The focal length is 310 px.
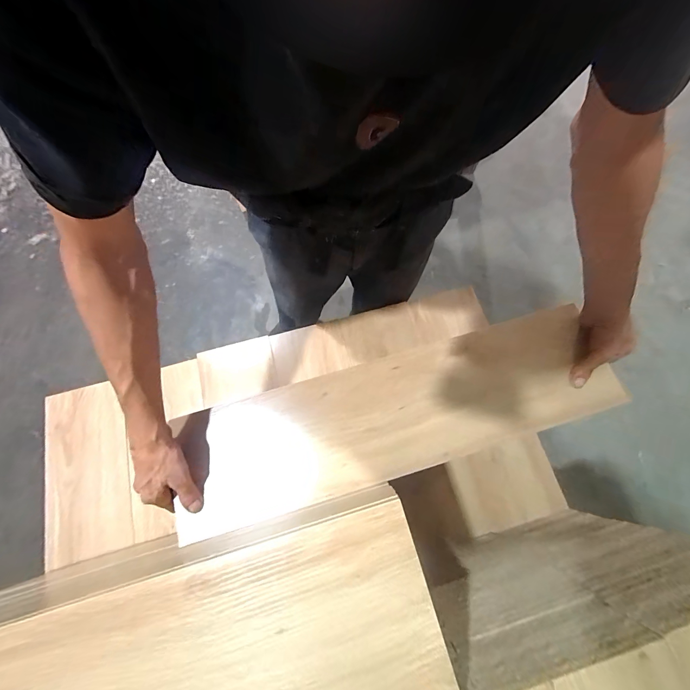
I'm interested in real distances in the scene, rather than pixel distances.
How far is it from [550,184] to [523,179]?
0.116 m

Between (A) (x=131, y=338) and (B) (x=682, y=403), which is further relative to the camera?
(B) (x=682, y=403)

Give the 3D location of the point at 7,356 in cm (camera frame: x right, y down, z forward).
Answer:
(-146.9, 5.1, 133.4)

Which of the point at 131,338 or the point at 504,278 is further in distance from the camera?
the point at 504,278

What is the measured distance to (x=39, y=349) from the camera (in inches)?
52.31

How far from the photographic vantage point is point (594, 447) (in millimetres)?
1225

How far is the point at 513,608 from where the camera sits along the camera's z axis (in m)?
0.383

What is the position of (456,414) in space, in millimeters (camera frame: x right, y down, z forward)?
(168, 104, 462)

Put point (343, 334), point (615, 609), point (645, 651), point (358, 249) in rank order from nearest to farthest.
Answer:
point (645, 651) < point (615, 609) < point (358, 249) < point (343, 334)

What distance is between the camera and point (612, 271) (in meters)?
0.398

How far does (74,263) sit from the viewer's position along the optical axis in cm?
29.3

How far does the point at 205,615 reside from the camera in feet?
0.938

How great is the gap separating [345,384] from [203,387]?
16.21 inches

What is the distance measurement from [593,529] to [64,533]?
0.993 m

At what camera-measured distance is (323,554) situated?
302mm

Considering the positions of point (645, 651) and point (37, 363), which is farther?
point (37, 363)

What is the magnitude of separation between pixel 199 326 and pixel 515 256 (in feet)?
4.578

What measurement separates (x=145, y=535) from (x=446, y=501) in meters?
0.619

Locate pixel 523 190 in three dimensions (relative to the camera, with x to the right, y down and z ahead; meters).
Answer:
(0.757, -0.654, 1.300)

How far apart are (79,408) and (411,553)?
79.1 centimetres

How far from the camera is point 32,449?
126.8 centimetres

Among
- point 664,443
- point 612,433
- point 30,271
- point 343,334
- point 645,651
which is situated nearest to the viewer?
point 645,651

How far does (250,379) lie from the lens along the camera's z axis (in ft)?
2.431
